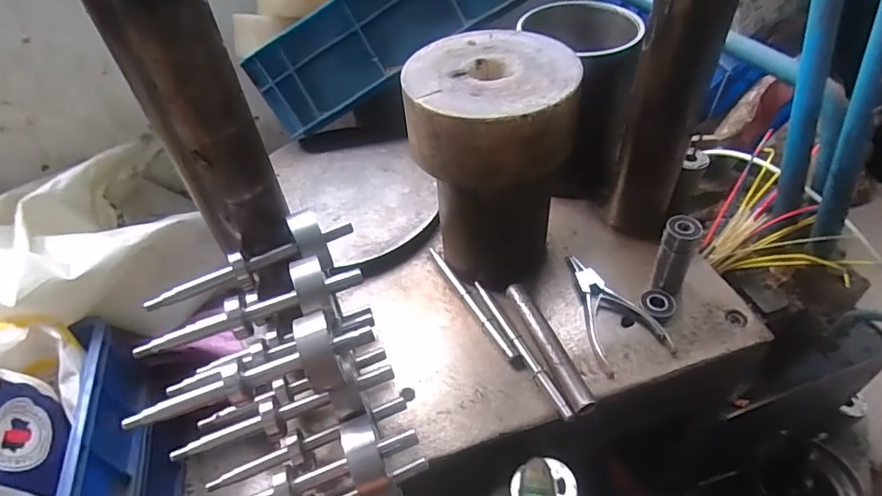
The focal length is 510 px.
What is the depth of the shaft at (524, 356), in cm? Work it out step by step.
Edge pixels: (474, 282), (571, 419)
Actual size across the view ≈ 15.8 cm
Size in the image = √((571 − 474)² + (419 − 282)²) = 168 px
Depth = focal length × actual size / size in the image = 510 × 15.8 / 168 = 48.0 cm
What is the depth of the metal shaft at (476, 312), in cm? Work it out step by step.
Edge pixels: (429, 248), (519, 363)
Actual size across the view ≈ 15.0 cm
Size in the image = √((519 − 429)² + (363 − 248)²) = 146 px
Depth = focal length × actual size / size in the image = 510 × 15.0 / 146 = 52.4 cm
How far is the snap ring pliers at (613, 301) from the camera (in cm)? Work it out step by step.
Edge pixels: (569, 255), (613, 377)
Actual size across the view ≈ 12.9 cm
Size in the image = √((613 − 569)² + (377 − 255)²) = 130 px
Depth = focal length × actual size / size in the image = 510 × 12.9 / 130 = 50.6 cm
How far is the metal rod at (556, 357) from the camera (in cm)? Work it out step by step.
Edge pixels: (510, 285), (586, 411)
Actual size across the view ≈ 13.8 cm
Size in the image = √((586 − 510)² + (411 − 285)²) = 147 px
Depth = focal length × actual size / size in the image = 510 × 13.8 / 147 = 47.9 cm
